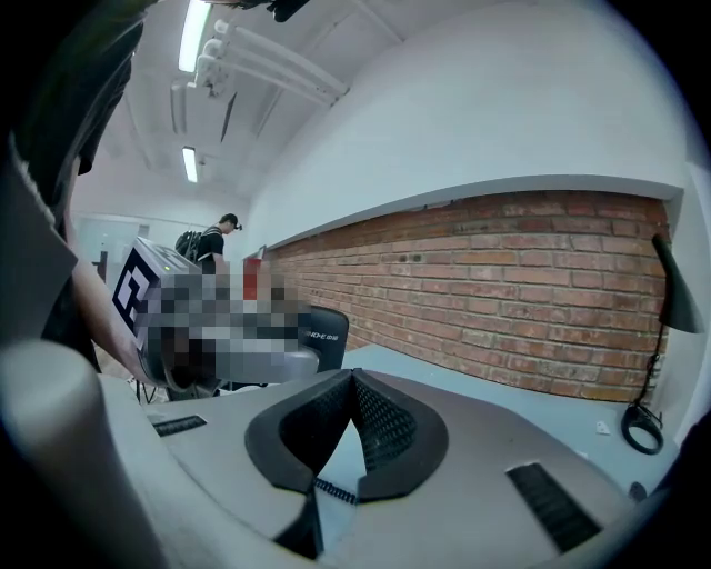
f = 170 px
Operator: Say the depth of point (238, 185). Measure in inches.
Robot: 121.4 in.
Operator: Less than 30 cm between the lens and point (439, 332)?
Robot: No.
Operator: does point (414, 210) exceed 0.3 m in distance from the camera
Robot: Yes.
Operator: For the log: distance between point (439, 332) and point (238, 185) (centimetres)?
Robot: 465.6 cm.
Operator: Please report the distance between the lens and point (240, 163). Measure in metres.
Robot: 2.411 m.
